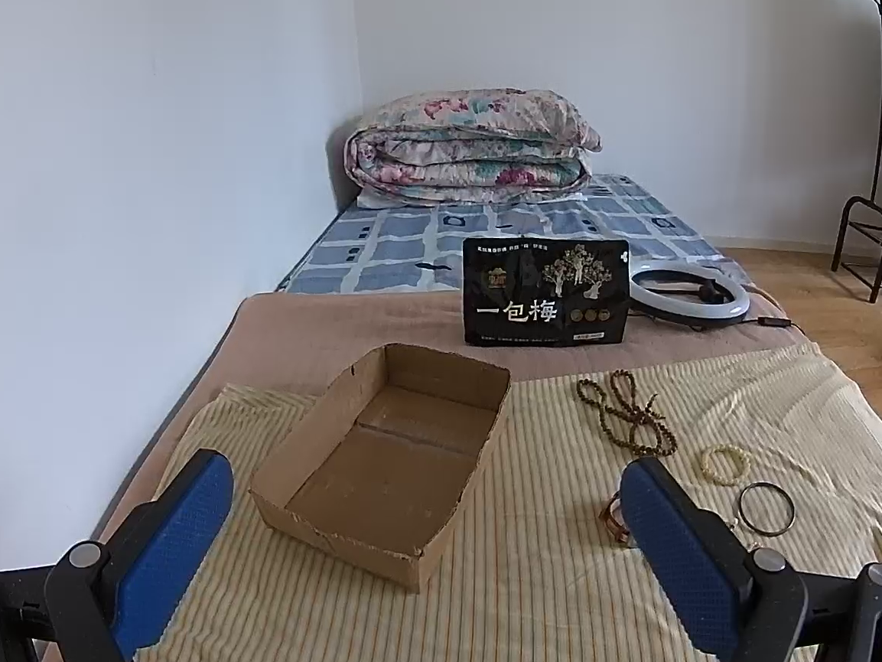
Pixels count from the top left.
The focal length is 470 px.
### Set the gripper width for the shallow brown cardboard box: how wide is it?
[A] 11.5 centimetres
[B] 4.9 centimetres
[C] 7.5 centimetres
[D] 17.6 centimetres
D

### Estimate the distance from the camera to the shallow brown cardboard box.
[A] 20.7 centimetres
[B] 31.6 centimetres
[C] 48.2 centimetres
C

